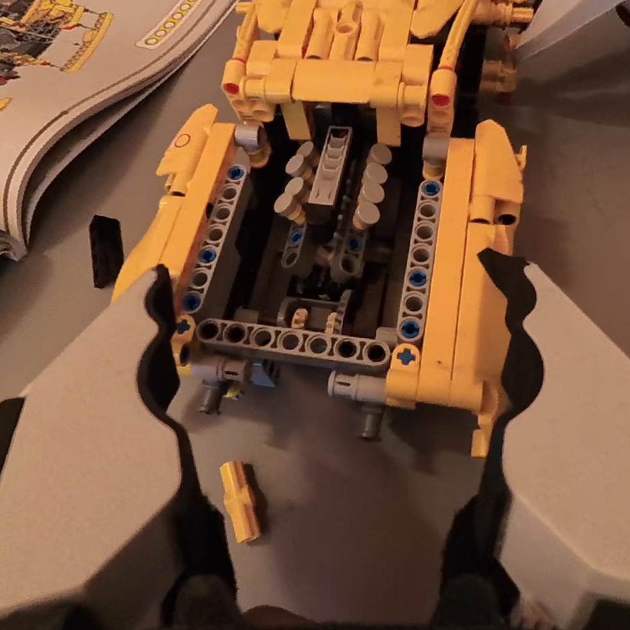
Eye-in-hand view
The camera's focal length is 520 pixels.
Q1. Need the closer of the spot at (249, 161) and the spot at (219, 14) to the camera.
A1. The spot at (249, 161).

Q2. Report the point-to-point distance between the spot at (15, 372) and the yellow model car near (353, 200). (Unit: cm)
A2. 14.3 centimetres.

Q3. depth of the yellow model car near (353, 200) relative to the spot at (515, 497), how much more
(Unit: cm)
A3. 9.9 centimetres.

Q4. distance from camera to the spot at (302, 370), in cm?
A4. 18.5 centimetres.

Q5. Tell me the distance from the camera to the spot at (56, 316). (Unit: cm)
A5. 21.3 centimetres.

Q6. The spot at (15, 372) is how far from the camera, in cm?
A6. 20.4 centimetres.

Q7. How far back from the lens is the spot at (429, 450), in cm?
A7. 16.6 centimetres.

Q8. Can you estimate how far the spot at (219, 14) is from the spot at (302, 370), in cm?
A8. 21.0 centimetres.

